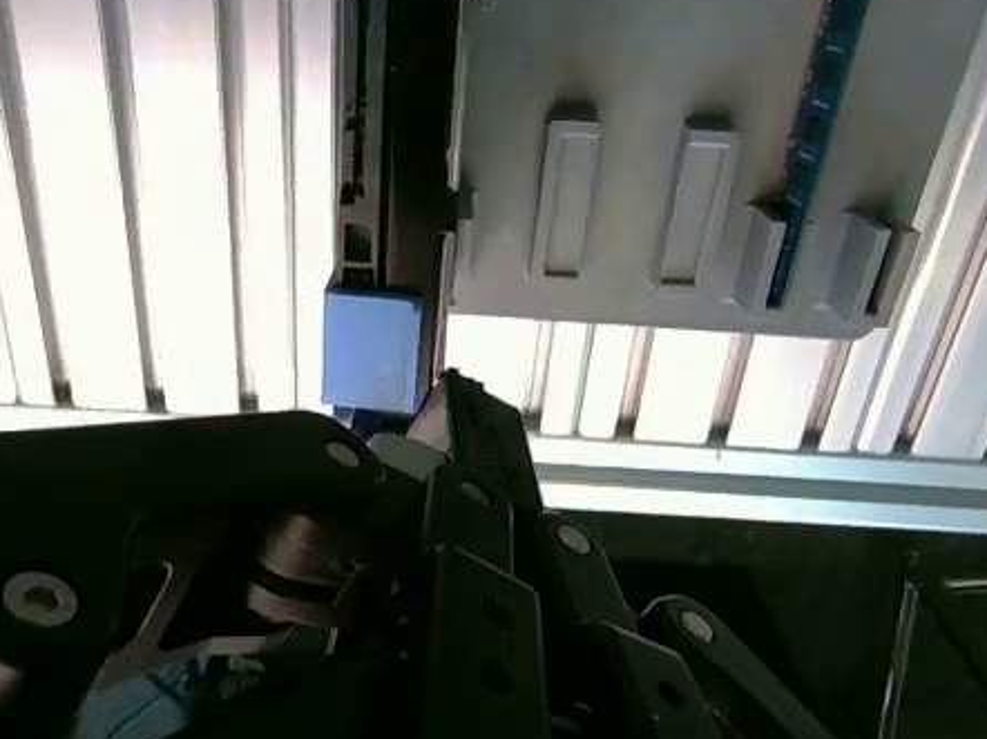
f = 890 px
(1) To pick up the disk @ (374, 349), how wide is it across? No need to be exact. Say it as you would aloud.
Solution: Two centimetres.
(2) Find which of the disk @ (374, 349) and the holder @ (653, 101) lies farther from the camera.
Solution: The holder.
